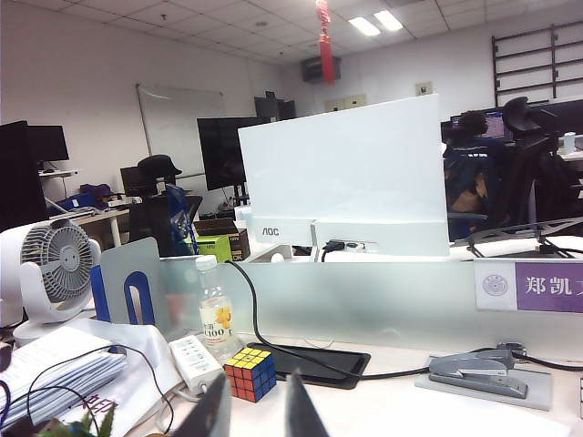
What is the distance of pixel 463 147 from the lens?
349.6 centimetres

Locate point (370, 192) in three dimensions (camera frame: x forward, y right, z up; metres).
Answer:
(0.898, 0.160, 0.053)

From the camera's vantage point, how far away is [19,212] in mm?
1358

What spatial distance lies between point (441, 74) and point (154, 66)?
4088 mm

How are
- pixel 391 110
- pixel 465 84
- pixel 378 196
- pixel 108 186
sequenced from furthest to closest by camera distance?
pixel 465 84 > pixel 108 186 > pixel 378 196 > pixel 391 110

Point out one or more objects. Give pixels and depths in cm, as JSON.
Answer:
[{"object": "coloured cube", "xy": [250, 373], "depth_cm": 65.7}]

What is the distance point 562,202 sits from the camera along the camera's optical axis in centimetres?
314.7

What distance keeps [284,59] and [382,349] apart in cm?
657.0

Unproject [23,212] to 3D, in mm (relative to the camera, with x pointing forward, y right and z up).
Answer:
(1352, -889, 15)

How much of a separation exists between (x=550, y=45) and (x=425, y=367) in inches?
257.09

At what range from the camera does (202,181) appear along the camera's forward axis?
18.396 feet

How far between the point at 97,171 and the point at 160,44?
6.321 ft

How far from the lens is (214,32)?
5.388 m

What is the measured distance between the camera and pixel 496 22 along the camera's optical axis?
5.886m

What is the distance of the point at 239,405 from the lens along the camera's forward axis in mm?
667

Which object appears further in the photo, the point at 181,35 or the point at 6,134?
the point at 181,35

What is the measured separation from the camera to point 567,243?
100.9cm

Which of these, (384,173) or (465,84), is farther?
(465,84)
